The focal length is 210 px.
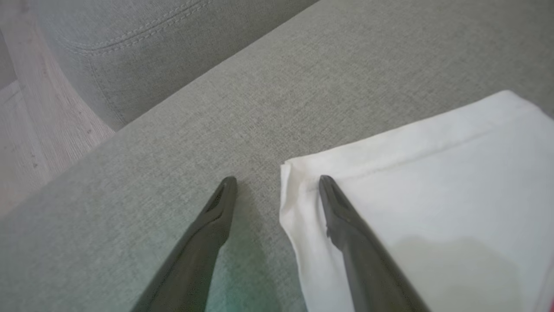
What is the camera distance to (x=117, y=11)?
196 millimetres

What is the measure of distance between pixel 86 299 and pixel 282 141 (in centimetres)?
12.3

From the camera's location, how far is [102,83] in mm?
215

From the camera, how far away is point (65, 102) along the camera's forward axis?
22.12 inches

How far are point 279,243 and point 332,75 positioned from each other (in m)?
0.101

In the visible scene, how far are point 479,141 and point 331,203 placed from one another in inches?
3.44

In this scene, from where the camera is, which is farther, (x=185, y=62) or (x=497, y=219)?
(x=185, y=62)

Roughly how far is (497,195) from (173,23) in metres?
0.286

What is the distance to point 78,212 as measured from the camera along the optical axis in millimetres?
115

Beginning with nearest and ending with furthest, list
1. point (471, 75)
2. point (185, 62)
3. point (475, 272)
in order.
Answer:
point (475, 272) → point (471, 75) → point (185, 62)

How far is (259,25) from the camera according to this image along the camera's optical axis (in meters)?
0.255

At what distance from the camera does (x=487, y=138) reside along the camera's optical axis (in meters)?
0.103

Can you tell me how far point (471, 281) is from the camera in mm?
82

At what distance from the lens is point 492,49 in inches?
4.96

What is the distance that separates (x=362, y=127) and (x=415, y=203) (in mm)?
45

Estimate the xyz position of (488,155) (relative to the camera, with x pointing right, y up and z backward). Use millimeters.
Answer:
(105, 5, -100)

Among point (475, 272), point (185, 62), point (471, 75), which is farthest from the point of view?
point (185, 62)

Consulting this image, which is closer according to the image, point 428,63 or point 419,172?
point 419,172

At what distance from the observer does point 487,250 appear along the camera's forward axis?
0.085 m

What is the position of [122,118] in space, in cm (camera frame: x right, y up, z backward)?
(-18.4, 5.6, -24.7)

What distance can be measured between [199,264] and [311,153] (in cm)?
7.3

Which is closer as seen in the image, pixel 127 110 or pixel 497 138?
pixel 497 138

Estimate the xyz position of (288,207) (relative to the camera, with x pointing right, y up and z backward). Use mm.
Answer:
(5, -20, -99)
